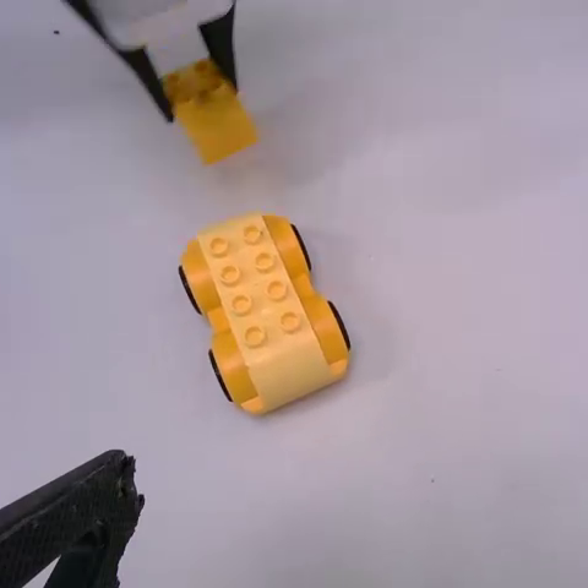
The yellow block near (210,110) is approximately 0.032 meters in width.
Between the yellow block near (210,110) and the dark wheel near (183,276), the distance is 0.089 meters.
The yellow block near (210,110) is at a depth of 0.246 meters.
